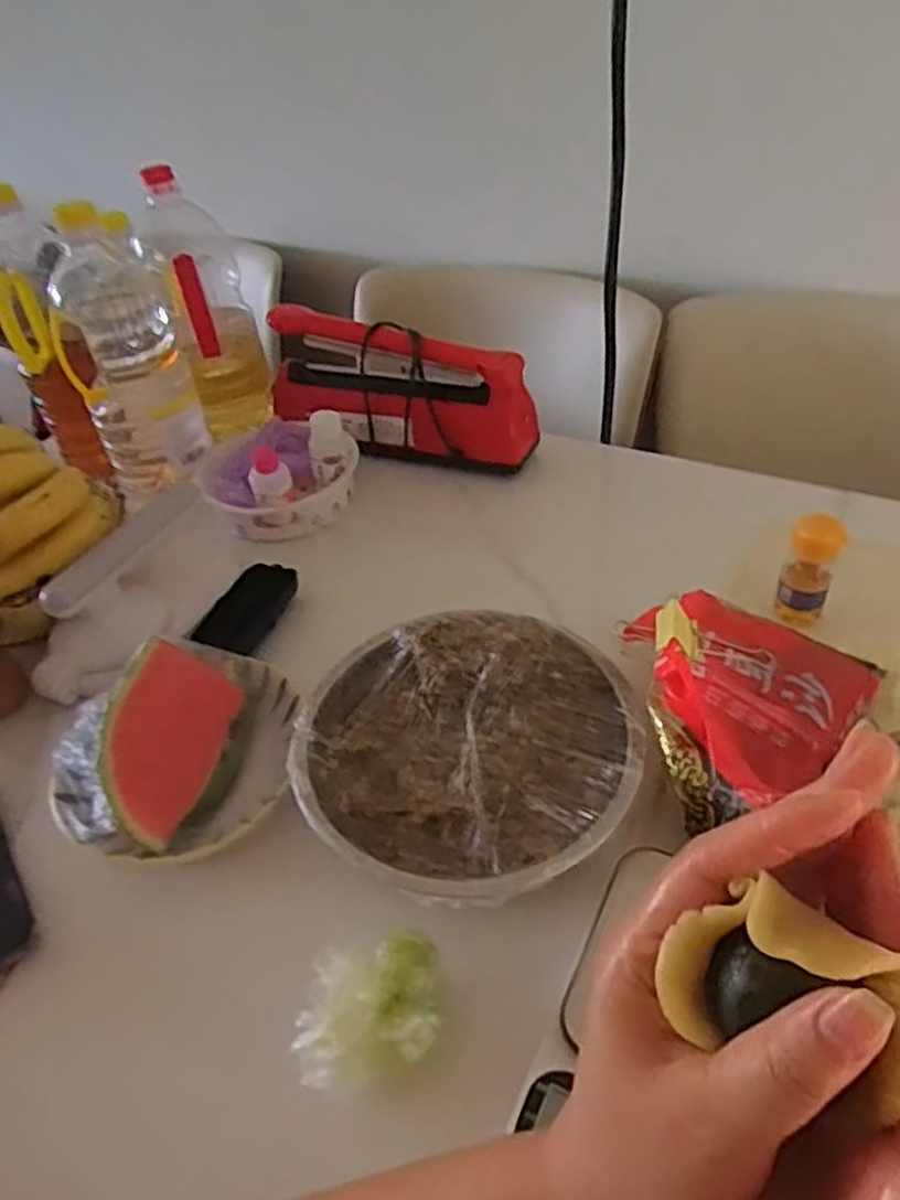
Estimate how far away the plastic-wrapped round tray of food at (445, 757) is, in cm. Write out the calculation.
Edges: (288, 757), (645, 757)
Actual size ≈ 23.0 cm
Size in pixels = 645 − 288 = 357 px
Focal length ≈ 790 px
Distance = focal length × actual size ÷ size in pixels = 790 × 23.0 ÷ 357 = 50.9 cm
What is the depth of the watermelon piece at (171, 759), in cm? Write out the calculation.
Edges: (219, 662), (135, 847)
Actual size ≈ 14.4 cm
Size in pixels = √((219 − 135)² + (847 − 662)²) = 203 px
Distance = focal length × actual size ÷ size in pixels = 790 × 14.4 ÷ 203 = 56.0 cm
